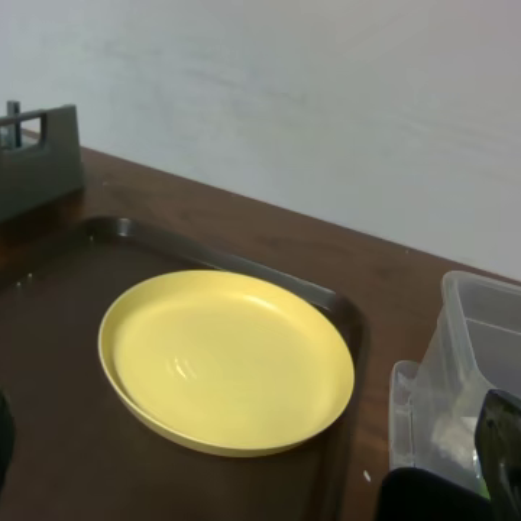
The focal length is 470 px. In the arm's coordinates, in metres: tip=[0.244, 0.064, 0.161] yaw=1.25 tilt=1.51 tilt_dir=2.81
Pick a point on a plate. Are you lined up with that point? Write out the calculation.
Plate: at (225, 355)
Going straight down, the gripper lands: below the picture
Offset right in the picture ≈ 0.012 m
Offset up in the picture ≈ 0.212 m
Picture right, in the arm's axes = (cos(yaw), sin(yaw)) = (cos(1.25), sin(1.25)) = (0.315, 0.949)
Picture up, in the arm's axes = (-sin(yaw), cos(yaw)) = (-0.949, 0.315)
Move = offset right · picture right + offset up · picture up = 0.012 · (0.315, 0.949) + 0.212 · (-0.949, 0.315) = (-0.197, 0.078) m
Target = tip + move = (0.244, 0.064) + (-0.197, 0.078) = (0.047, 0.142) m
Length of the move = √((-0.197)² + 0.078²) = 0.212 m
Lined up (within 0.02 m)? 0.212 ≥ 0.02, so no
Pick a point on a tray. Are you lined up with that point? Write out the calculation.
Tray: at (96, 469)
Going straight down, the gripper lands: below the picture
Offset right in the picture ≈ -0.057 m
Offset up in the picture ≈ 0.106 m
Picture right, in the arm's axes = (cos(yaw), sin(yaw)) = (cos(1.25), sin(1.25)) = (0.315, 0.949)
Picture up, in the arm's axes = (-sin(yaw), cos(yaw)) = (-0.949, 0.315)
Move = offset right · picture right + offset up · picture up = -0.057 · (0.315, 0.949) + 0.106 · (-0.949, 0.315) = (-0.119, -0.021) m
Target = tip + move = (0.244, 0.064) + (-0.119, -0.021) = (0.125, 0.043) m
Length of the move = √((-0.119)² + (-0.021)²) = 0.121 m
Lined up (within 0.02 m)? 0.121 ≥ 0.02, so no
